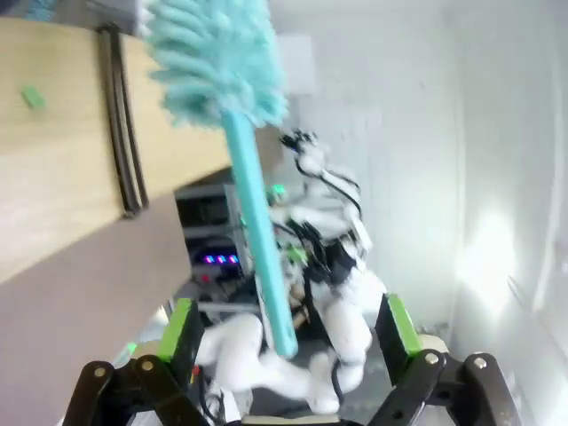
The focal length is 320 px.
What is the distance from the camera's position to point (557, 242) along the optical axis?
177.8 cm

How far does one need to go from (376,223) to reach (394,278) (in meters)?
0.76

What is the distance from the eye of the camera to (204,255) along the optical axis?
262.8cm

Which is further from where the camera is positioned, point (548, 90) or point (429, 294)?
point (429, 294)

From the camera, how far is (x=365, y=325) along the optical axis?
2.468 ft

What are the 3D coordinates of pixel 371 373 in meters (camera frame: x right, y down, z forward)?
(0.949, 1.710, 3.421)

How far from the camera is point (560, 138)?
1594 mm

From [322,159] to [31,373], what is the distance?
6.151 ft

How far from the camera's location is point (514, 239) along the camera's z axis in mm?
2408

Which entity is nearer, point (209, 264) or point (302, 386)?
point (302, 386)

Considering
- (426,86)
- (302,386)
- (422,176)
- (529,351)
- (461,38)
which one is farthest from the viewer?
(422,176)

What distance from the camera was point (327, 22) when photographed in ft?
10.13

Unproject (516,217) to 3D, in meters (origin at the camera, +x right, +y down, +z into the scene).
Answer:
(1.984, -0.083, 2.342)

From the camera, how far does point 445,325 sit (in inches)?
154.25

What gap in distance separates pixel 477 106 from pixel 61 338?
351.5cm

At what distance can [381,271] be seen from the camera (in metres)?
3.87

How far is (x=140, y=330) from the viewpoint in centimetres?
77.1

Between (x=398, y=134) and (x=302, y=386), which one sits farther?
(x=398, y=134)

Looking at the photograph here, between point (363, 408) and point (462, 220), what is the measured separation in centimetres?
241.4

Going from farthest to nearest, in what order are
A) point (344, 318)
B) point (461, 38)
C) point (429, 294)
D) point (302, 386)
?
point (429, 294), point (461, 38), point (302, 386), point (344, 318)

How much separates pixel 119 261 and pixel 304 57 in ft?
6.42

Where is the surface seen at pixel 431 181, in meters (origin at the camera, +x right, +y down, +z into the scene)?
(1.610, -0.523, 3.395)

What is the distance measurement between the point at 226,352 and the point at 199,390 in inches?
14.72
